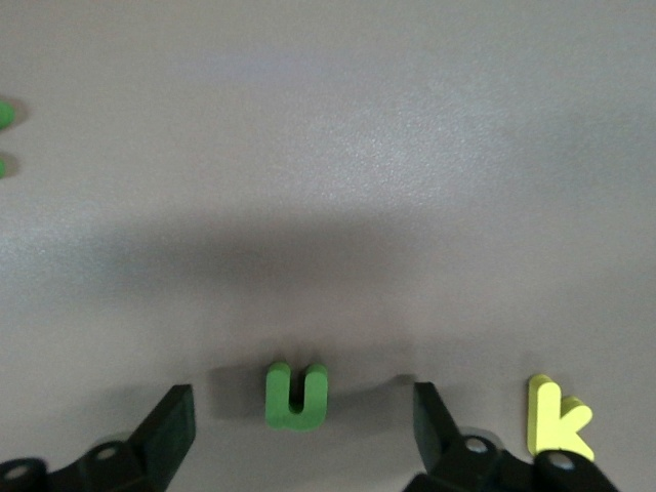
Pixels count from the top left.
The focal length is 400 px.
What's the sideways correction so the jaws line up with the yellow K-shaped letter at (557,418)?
9.6 centimetres to the right.
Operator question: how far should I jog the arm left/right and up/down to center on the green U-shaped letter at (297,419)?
0.2 centimetres to the left, 0.3 centimetres down.
